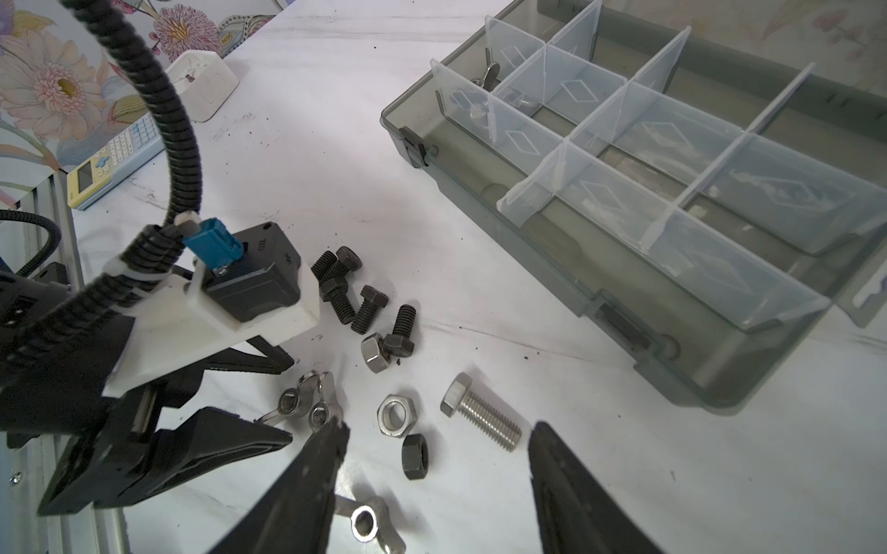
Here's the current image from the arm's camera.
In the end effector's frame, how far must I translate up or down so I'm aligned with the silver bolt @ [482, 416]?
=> Down: 78mm.
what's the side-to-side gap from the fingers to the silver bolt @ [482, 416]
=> Right: 32mm.
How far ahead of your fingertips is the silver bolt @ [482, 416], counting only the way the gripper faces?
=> Approximately 68mm.
